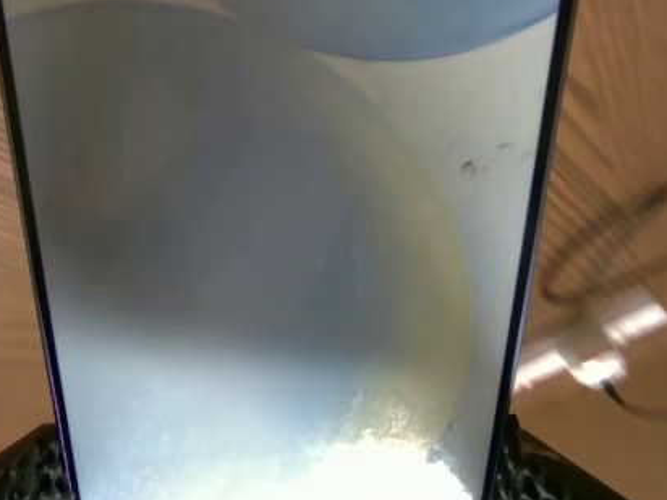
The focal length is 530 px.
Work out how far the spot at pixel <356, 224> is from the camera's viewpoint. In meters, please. 0.078 m
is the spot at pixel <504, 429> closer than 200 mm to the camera yep
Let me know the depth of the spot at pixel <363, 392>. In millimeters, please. 85 mm
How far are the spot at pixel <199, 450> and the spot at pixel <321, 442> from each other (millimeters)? 20 mm
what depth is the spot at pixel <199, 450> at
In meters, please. 0.086 m
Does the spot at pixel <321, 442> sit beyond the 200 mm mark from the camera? nope
